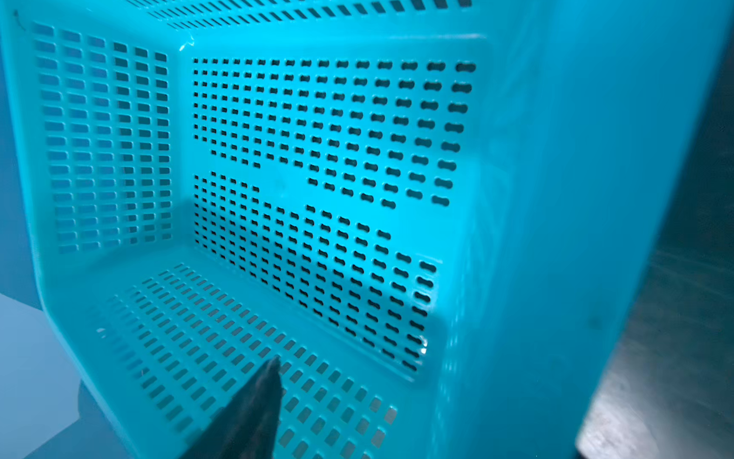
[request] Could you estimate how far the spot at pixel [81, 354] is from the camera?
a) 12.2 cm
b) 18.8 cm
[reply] b
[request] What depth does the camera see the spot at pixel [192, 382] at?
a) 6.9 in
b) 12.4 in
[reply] a
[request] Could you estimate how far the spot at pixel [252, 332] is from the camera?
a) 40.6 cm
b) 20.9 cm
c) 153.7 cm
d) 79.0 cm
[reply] b
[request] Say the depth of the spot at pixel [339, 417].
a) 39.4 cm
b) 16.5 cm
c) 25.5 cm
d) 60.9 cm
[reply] b
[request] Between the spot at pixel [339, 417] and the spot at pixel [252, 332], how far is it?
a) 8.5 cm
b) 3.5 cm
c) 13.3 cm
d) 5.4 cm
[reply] a
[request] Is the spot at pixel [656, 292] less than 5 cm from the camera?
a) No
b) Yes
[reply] a
